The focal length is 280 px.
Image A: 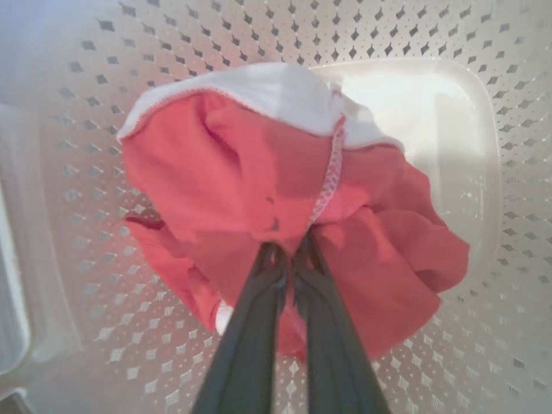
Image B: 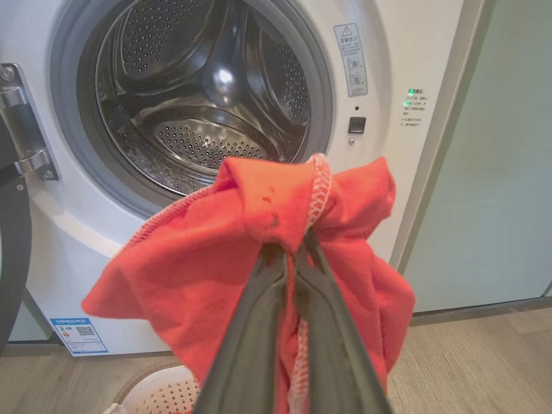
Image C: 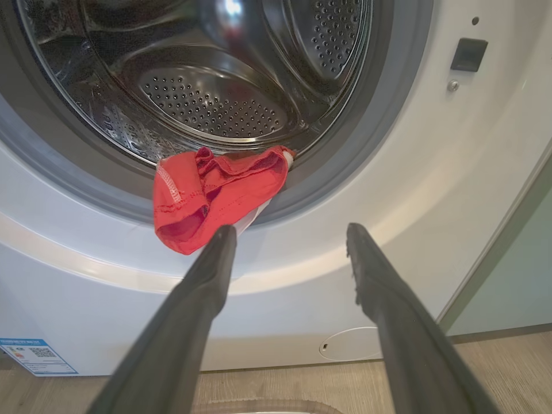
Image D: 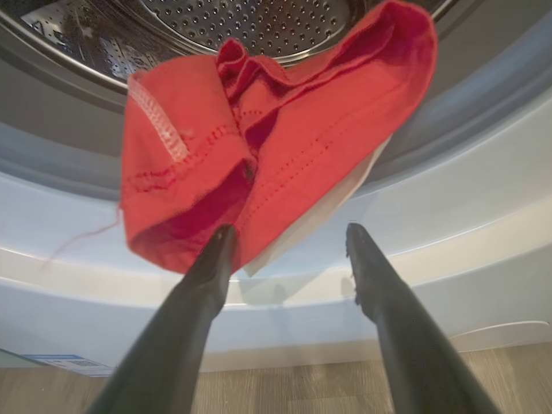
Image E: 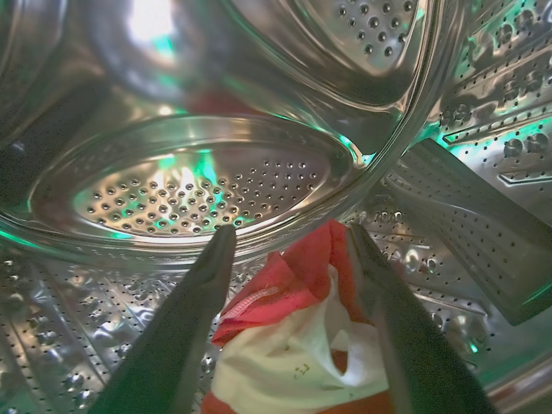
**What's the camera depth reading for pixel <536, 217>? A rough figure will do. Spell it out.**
Fifteen centimetres.

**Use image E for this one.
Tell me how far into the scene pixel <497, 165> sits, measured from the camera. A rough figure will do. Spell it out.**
Eighteen centimetres.

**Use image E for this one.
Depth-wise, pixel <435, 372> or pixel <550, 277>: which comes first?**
Pixel <435, 372>.

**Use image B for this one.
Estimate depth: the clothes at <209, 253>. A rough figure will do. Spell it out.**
Eleven centimetres.

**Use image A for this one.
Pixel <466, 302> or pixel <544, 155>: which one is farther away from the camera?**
Pixel <466, 302>.

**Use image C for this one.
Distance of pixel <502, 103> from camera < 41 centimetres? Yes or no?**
Yes.

